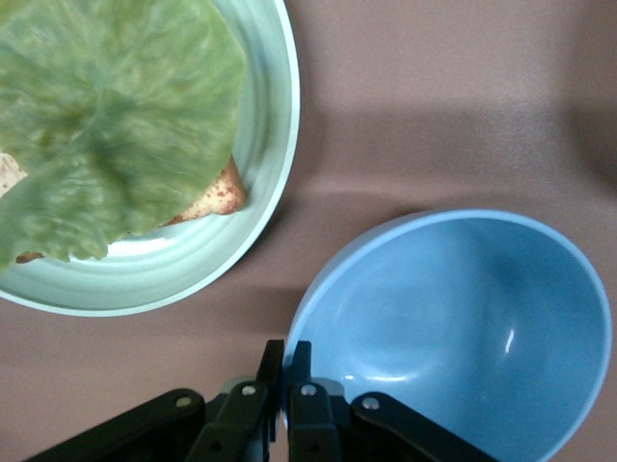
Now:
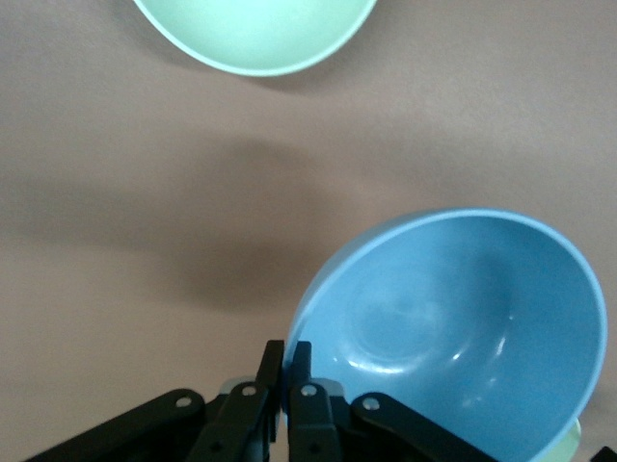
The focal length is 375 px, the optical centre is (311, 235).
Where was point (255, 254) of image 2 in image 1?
out of view
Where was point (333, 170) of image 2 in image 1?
out of view
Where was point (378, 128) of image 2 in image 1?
out of view
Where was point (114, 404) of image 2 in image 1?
out of view
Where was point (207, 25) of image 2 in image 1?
out of view
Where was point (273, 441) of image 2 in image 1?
on the gripper
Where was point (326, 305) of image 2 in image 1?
moved
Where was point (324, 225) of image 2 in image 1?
out of view
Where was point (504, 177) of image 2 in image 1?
out of view
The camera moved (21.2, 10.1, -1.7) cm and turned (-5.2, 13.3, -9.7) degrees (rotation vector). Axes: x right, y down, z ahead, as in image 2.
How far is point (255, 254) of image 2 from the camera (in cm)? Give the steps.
Match in image 1: out of view, so can't triangulate
Depth ≈ 29.0 cm
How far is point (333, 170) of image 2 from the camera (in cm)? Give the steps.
Match in image 1: out of view, so can't triangulate
Depth ≈ 27.4 cm
